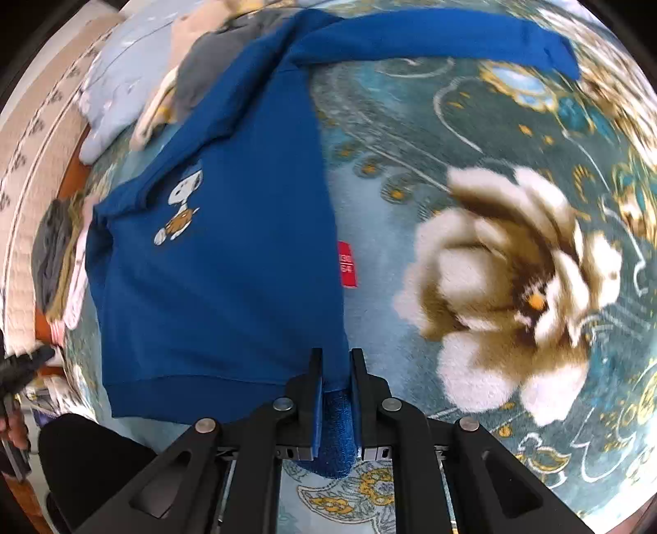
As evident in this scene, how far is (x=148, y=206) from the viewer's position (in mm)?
262

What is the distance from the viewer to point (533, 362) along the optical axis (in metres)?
0.109

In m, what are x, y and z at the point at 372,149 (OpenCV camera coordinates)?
(0.029, -0.103, 0.165)

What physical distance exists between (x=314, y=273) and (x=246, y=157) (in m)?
0.138

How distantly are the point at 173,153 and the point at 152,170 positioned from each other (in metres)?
0.048

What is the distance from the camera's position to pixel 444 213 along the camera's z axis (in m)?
0.140

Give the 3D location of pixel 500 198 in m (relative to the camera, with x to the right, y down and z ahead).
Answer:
(0.105, -0.057, 0.127)

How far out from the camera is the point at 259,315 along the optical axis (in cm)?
16.6

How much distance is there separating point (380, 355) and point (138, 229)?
0.333 meters

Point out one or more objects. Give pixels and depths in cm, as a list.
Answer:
- large cream flower (513, 288): 11.9 cm
- red label (347, 265): 15.9 cm
- sweatshirt (230, 263): 18.3 cm

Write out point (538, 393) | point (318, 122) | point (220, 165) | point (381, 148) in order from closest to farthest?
point (538, 393)
point (381, 148)
point (318, 122)
point (220, 165)

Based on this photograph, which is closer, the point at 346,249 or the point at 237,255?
the point at 346,249

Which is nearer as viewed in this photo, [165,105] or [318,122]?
[318,122]

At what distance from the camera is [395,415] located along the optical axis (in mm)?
70

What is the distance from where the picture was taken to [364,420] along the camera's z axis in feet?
0.234

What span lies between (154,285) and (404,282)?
9.46 inches

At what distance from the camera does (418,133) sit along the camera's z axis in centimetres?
15.3

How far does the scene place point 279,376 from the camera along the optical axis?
0.156 m
